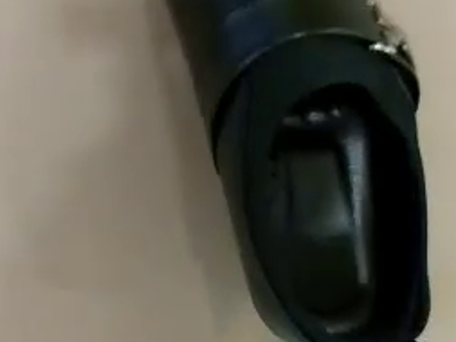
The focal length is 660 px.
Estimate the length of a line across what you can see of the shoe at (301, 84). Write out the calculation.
Real size: about 7.4 cm
Edges: (202, 116), (407, 52)
Size in pixels = sqrt((407 - 202)^2 + (116 - 52)^2) = 215 px
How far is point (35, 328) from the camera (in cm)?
30.1
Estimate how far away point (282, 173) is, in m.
0.228
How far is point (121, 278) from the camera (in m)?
0.301
